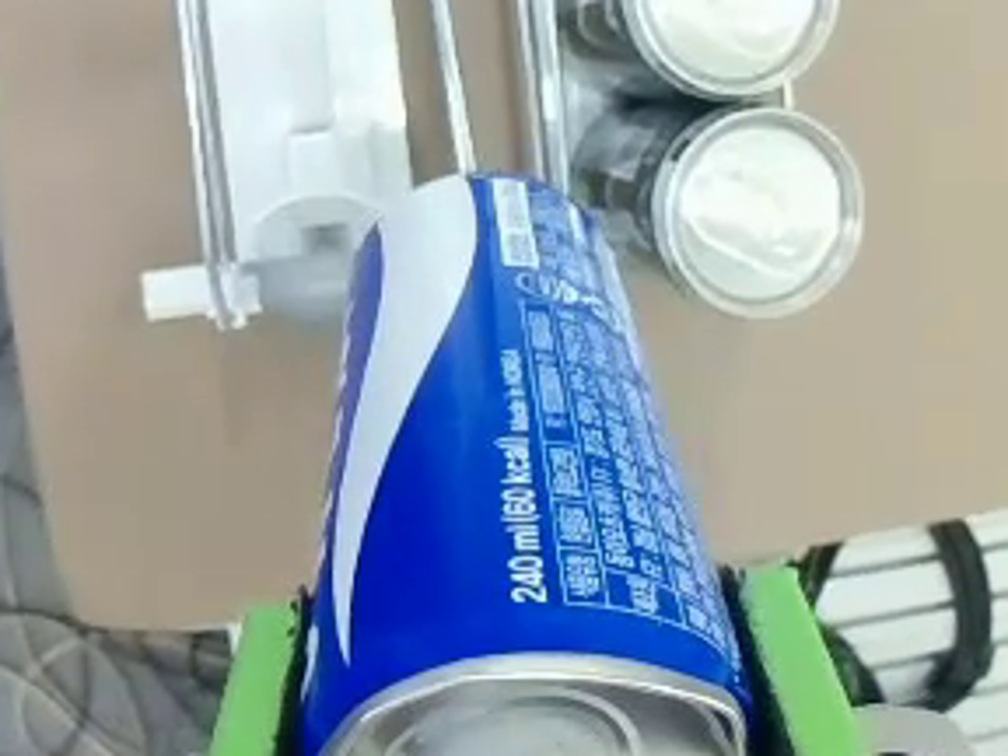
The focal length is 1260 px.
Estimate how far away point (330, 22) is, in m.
0.44
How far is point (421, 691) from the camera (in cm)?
11.2
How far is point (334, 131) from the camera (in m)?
0.44
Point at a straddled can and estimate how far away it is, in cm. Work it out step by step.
Pixel: (740, 201)
Opposite edges: (714, 304), (722, 109)
Size in the image = √((722 − 714)² + (304 − 109)²) = 195 px
True size ≈ 5.1 cm
Depth = focal length × true size ÷ size in the image = 1260 × 5.1 ÷ 195 = 33.0 cm
